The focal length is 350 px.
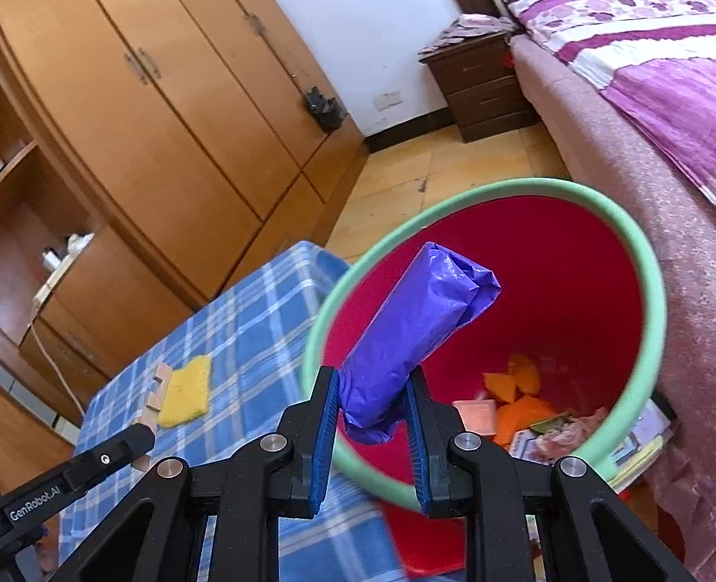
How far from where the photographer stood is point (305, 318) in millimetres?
337

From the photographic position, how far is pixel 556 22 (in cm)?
92.0

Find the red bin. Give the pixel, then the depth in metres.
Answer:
(628, 307), 0.175 metres

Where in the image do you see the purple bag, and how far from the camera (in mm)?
[415, 330], 107 mm

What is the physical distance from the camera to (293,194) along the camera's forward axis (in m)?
1.438

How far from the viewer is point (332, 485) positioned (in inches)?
7.76

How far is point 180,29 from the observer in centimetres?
93.1

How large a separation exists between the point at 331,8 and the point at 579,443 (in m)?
2.194

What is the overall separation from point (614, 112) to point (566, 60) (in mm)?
438

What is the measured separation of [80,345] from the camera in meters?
0.750

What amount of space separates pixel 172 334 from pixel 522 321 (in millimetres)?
504

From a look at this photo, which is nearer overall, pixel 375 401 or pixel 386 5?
pixel 375 401

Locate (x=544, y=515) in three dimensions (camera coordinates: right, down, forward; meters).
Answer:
(0.044, 0.054, 0.061)

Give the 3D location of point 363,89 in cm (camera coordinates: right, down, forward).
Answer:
(2.1, -123.8, 187.5)

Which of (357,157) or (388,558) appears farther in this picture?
(357,157)

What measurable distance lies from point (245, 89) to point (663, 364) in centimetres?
159.0

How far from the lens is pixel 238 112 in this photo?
3.942 ft

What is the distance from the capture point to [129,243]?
0.850m

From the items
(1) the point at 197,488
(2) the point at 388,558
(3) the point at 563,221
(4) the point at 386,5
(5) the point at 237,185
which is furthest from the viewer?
(4) the point at 386,5
